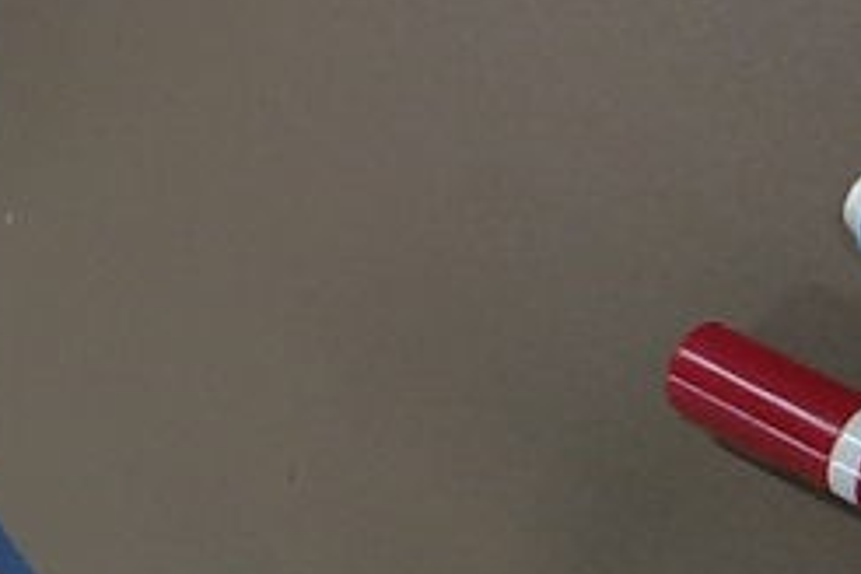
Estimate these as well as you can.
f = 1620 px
At full length, the red cap near (771, 407) measures close to 3 centimetres.
The red cap near (771, 407) lies at roughly 24 centimetres from the camera.
